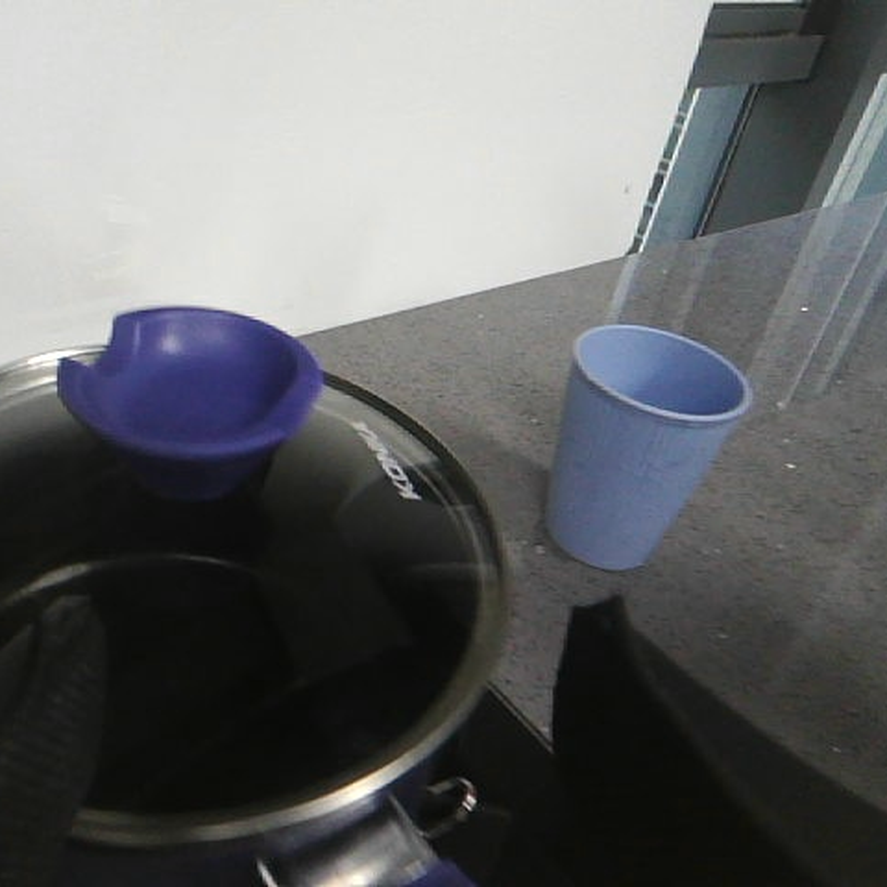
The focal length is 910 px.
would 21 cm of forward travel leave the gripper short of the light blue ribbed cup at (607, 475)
Yes.
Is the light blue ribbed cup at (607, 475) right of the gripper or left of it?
right
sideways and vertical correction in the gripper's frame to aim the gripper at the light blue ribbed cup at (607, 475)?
Right by 13.1 cm, down by 11.0 cm.
